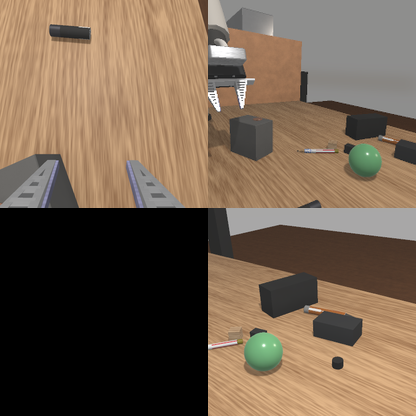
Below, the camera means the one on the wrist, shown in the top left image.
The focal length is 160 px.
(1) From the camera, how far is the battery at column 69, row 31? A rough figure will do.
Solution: 25 cm
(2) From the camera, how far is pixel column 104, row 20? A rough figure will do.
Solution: 27 cm
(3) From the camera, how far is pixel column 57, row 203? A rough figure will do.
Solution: 13 cm
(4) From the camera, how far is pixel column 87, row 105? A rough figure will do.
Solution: 23 cm
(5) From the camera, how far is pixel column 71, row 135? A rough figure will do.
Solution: 21 cm
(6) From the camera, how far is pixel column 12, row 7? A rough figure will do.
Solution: 28 cm
